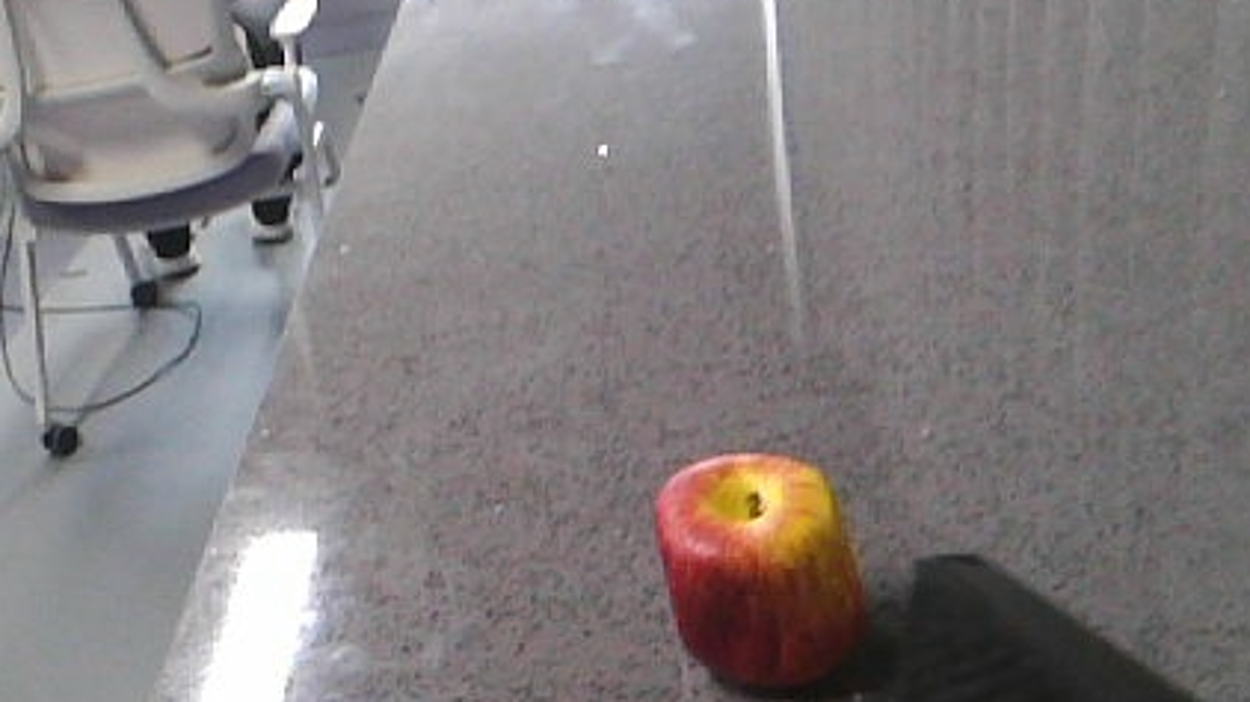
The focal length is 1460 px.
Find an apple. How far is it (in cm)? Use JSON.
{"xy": [753, 543], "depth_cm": 46.9}
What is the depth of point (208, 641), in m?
0.583
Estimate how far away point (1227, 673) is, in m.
0.468
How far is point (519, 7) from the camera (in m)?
1.292
